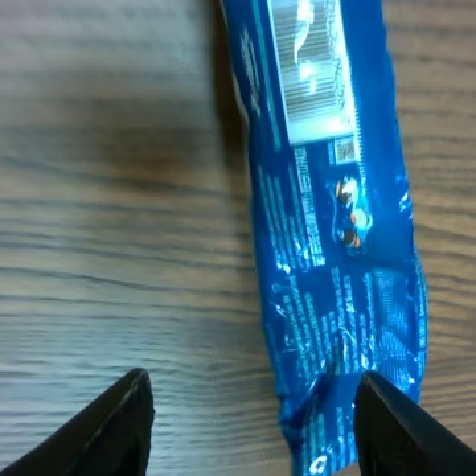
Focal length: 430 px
For the fingertips to be even with the blue packet, the arm must advance 3.5 centimeters.
The lateral correction needed for the blue packet is to the right.
